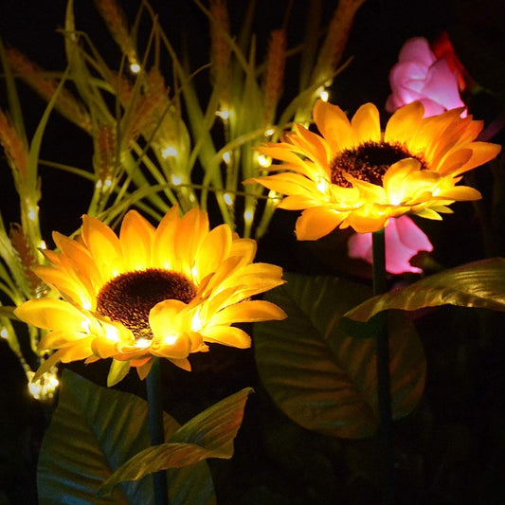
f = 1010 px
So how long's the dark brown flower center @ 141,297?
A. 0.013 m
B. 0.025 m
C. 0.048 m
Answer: C.
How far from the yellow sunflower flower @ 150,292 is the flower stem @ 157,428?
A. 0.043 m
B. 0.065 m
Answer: B.
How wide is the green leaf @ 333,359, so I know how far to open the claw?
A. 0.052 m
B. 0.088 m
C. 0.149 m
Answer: B.
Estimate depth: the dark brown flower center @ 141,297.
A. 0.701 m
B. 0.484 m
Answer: B.
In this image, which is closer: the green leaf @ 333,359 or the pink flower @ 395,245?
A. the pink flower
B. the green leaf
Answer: B.
